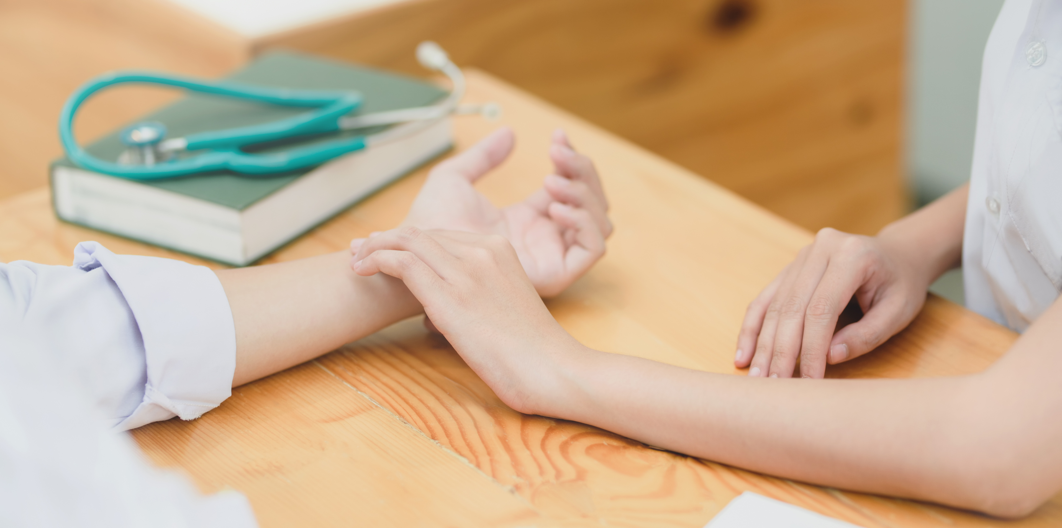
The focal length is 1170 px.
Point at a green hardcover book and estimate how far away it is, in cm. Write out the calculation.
Location: (249, 199)
Edges: (60, 218), (446, 119)
Size in pixels = √((446 - 60)² + (218 - 119)²) = 398 px
Real size ≈ 32.1 cm
Distance from the camera = focal length × real size / size in pixels = 1170 × 32.1 / 398 = 94.4 cm
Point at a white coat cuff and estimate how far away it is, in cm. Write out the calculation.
Location: (173, 331)
Edges: (141, 257), (207, 410)
Size in pixels = √((207 - 141)² + (410 - 257)²) = 167 px
Real size ≈ 10.6 cm
Distance from the camera = focal length × real size / size in pixels = 1170 × 10.6 / 167 = 74.3 cm
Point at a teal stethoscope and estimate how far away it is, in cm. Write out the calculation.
Location: (228, 141)
Edges: (63, 144), (493, 103)
Size in pixels = √((493 - 63)² + (144 - 103)²) = 432 px
Real size ≈ 35.5 cm
Distance from the camera = focal length × real size / size in pixels = 1170 × 35.5 / 432 = 96.1 cm
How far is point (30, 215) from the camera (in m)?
0.964
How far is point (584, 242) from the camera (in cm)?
87.1
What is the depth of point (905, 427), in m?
0.680
